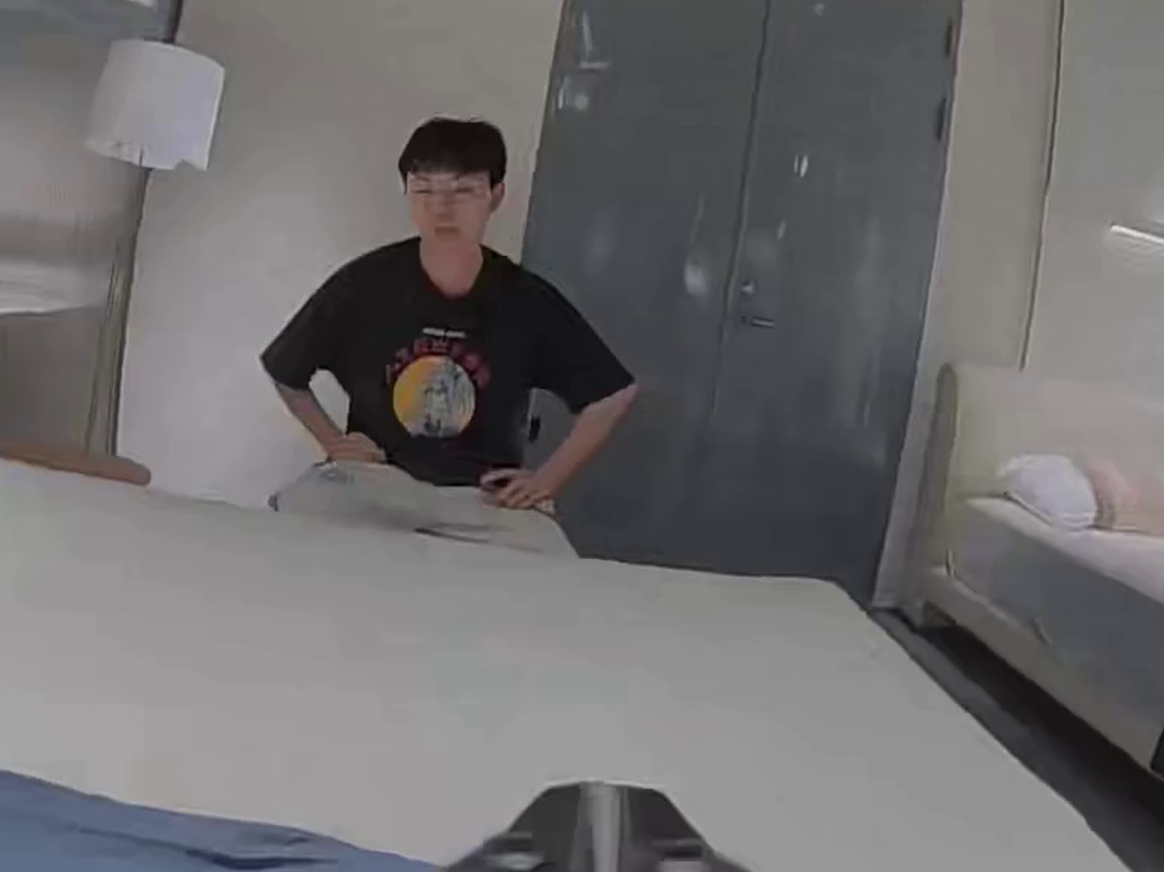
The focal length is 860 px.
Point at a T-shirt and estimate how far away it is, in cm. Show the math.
Pixel: (432, 368)
Opposite edges: (386, 453), (518, 265)
Size in the image = √((518 - 386)² + (453 - 265)²) = 230 px
Actual size ≈ 44.8 cm
Depth = focal length · actual size / size in the image = 860 · 44.8 / 230 = 167.5 cm
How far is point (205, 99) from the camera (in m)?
2.03
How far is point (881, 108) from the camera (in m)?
2.89
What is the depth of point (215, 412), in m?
2.70
